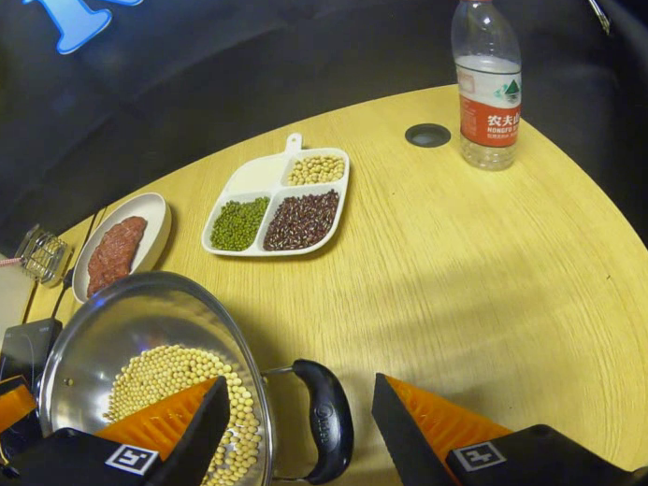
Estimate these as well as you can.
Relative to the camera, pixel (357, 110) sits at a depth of 16.6 inches.
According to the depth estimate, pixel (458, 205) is 10.0 inches from the camera.
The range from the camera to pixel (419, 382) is 6.8 inches.
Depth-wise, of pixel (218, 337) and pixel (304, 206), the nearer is pixel (218, 337).
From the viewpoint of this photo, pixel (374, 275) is 9.3 inches away.
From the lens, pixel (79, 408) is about 7.5 inches away.
